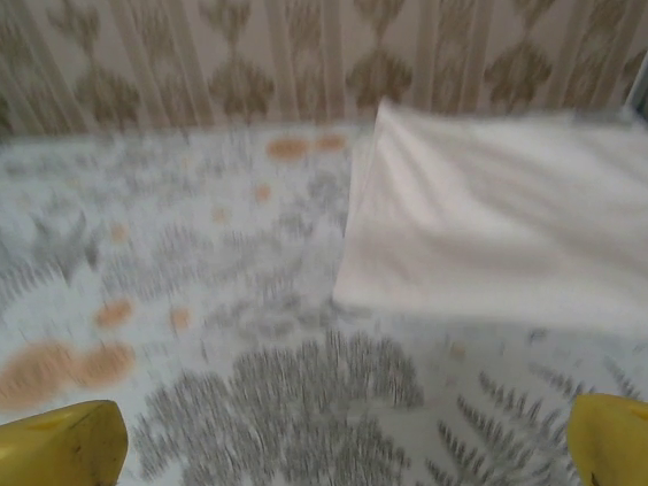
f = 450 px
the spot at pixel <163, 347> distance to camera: 0.28 m
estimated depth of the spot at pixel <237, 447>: 0.23 m
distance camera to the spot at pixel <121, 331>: 0.29 m
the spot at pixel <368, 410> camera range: 0.24 m
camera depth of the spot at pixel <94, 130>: 0.50 m
